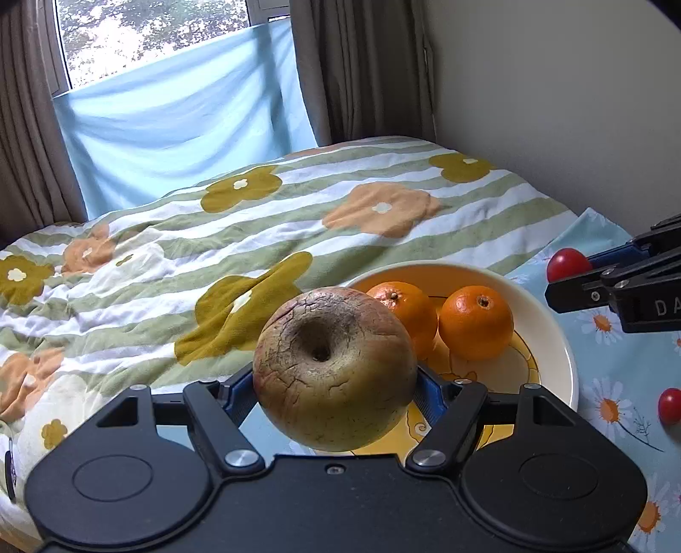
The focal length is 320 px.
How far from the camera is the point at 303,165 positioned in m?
0.988

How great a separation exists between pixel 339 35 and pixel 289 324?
1363 mm

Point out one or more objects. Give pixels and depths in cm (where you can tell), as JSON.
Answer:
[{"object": "bowl", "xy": [553, 340], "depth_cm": 19.6}, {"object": "apple", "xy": [334, 369], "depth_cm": 10.8}, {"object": "daisy cloth", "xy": [616, 383]}]

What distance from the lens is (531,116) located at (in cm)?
77.1

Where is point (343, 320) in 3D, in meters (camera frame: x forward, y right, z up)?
(0.118, 0.003, -0.009)

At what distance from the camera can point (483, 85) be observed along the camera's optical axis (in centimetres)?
88.9

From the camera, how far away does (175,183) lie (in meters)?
1.251

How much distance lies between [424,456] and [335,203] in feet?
2.612

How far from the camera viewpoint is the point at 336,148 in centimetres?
109.6

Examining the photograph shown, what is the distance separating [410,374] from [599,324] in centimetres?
25.4

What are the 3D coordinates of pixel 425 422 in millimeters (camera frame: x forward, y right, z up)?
(195, 60, -85)

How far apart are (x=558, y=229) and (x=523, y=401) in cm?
69.6

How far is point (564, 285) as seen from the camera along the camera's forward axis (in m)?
0.129

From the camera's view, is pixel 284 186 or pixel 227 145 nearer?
pixel 284 186

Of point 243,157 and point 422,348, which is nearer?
point 422,348

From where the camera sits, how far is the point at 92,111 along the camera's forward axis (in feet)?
2.909

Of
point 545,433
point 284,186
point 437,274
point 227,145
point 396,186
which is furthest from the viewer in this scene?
point 227,145

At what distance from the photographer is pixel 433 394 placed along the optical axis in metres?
0.107
